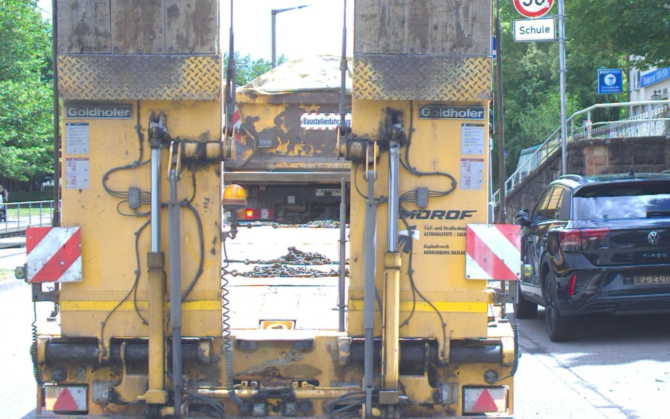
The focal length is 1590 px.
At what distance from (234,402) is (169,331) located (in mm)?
539

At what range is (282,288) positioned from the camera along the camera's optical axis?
1003 centimetres

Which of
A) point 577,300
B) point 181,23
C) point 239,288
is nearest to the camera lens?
point 181,23

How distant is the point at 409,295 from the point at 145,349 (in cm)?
143

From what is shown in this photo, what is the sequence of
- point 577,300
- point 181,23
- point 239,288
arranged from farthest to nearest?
point 577,300 > point 239,288 > point 181,23

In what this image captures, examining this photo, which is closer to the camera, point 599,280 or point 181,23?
point 181,23

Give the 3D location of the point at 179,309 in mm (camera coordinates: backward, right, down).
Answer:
(-8091, -793, 506)

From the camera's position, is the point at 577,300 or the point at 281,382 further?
the point at 577,300

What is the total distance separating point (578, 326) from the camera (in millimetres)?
14733

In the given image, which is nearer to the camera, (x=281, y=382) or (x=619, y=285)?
(x=281, y=382)

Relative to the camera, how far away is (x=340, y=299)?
30.7 ft

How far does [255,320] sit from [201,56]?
61.8 inches

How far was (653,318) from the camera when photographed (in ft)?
47.5

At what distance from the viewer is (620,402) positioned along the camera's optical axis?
1114 centimetres

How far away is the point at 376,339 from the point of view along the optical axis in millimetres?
8208

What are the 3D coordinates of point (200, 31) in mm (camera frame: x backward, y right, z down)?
(-8075, -683, -898)

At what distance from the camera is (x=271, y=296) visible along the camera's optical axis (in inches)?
378

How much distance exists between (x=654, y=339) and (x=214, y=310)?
7.75 metres

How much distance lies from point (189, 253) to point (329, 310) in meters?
1.18

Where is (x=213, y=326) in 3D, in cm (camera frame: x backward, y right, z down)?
(-826, -63, 60)

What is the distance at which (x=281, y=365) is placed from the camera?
8.53 m

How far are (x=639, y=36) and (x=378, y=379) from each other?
18.2m

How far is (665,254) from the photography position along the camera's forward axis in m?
14.6
